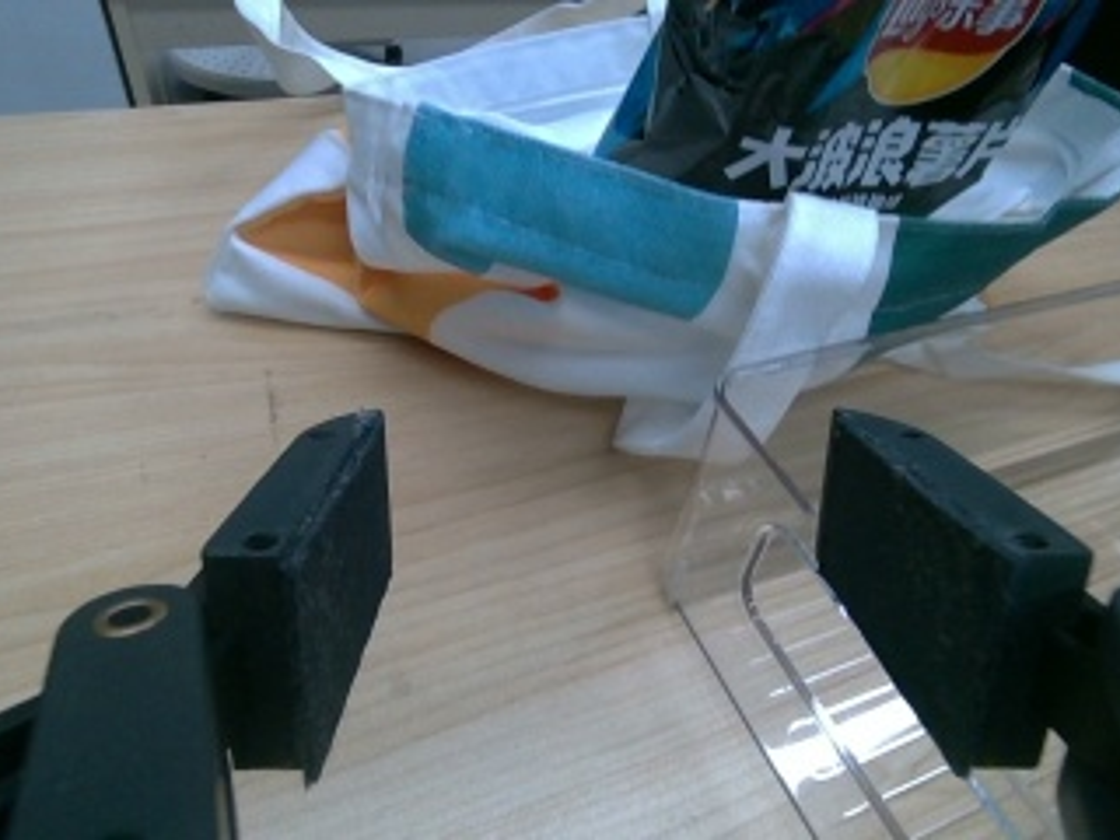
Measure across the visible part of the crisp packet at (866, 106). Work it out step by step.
Physical span ≈ 13.4 cm
Edge pixels: (621, 106), (1027, 106)
Span in the image = 1027 − 621 = 406 px
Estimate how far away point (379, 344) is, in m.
0.306
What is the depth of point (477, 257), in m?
0.211
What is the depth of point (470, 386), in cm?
29.2
